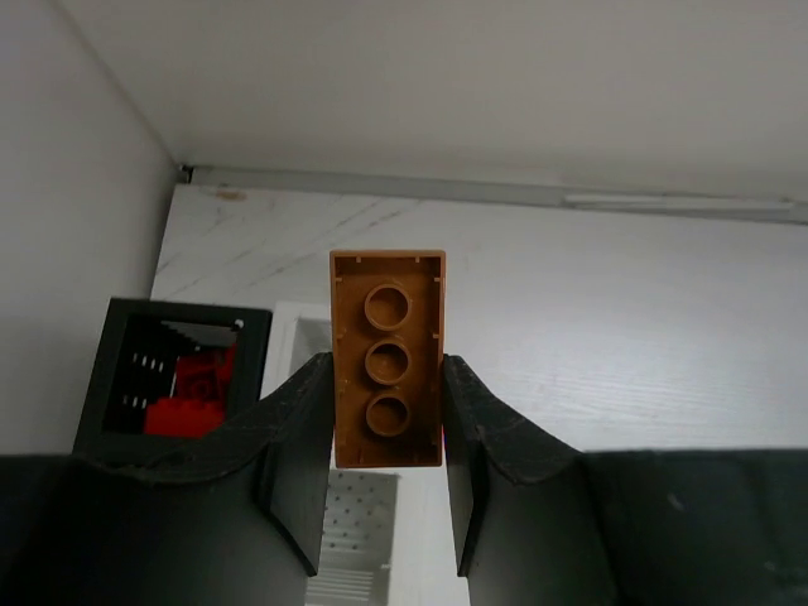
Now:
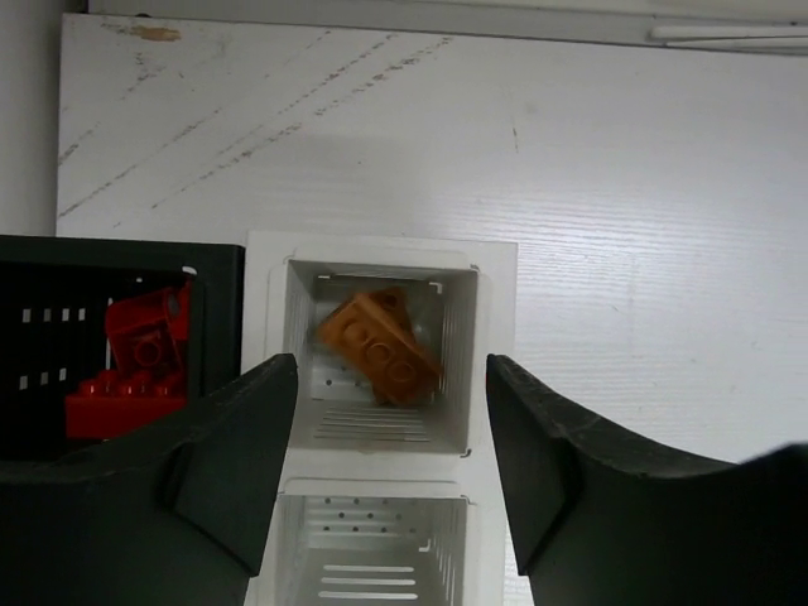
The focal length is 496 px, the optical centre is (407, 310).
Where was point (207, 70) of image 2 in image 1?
[260, 217]
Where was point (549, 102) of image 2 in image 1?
[490, 242]
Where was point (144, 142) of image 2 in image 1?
[213, 261]
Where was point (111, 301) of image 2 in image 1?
[179, 358]
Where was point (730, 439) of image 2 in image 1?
hidden
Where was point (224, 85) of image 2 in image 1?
[270, 227]
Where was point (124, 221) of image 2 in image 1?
hidden
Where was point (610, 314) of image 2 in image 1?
[537, 391]
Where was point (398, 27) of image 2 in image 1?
[388, 193]
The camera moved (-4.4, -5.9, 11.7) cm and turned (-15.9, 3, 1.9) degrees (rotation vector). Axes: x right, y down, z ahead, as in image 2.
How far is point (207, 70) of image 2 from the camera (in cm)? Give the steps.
Same point in image 1: (260, 217)
Lens distortion: small
With the camera's turn undone = (260, 217) rotated by (15.9, -3, -1.9) degrees = (209, 65)
Shift in y = 65 − 70 = -5 px, too small to triangulate
Estimated depth ≈ 31.6 cm
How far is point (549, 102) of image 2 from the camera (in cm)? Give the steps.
Same point in image 1: (490, 242)
Lens distortion: small
With the camera's turn undone = (490, 242) rotated by (15.9, -3, -1.9) degrees = (464, 91)
Shift in x = 464 − 549 = -85 px
Pixels from centre = 464 − 407 = 57 px
Depth = (focal length × move right − pixels from centre × move ahead) / shift = (496 × (-4.4) − 57 × 11.7) / (-85) = (-2182.4 − 666.9) / (-85) = -2849.3 / (-85) = 33.5 cm
